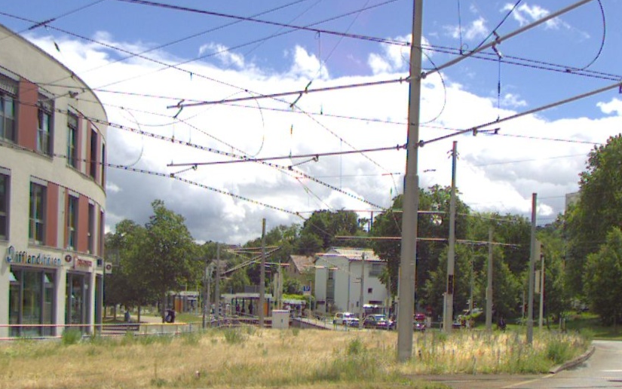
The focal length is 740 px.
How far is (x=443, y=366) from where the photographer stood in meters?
16.4

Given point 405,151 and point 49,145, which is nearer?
point 405,151

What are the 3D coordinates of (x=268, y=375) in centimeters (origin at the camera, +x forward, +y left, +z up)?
(1375, 83, -329)

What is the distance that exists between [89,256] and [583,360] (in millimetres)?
29253

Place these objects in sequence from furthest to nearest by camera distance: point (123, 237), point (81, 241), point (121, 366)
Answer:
point (123, 237), point (81, 241), point (121, 366)

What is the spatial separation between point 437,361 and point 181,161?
30.0 feet

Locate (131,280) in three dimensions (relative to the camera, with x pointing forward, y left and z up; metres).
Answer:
(45.41, 11.24, -5.09)

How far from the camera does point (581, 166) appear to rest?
272ft

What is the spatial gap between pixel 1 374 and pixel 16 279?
20609 mm

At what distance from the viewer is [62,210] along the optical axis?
36098 mm

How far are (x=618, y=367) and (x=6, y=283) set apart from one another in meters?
24.0

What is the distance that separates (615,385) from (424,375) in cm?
343

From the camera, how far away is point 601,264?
224ft

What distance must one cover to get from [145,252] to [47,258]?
13.3m

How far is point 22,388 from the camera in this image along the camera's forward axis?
11804 mm

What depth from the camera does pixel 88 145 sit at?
41.6m

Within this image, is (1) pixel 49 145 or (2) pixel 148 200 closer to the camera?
(1) pixel 49 145

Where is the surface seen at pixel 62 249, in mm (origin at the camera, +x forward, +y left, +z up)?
(35617, 12259, -2568)

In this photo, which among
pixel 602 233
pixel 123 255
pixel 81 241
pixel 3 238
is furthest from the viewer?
pixel 602 233

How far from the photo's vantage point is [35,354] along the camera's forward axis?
16.8 meters

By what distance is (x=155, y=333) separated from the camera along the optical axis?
26431 mm

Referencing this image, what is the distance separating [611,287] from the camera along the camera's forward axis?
6673cm

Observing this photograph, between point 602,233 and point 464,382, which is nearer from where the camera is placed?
point 464,382
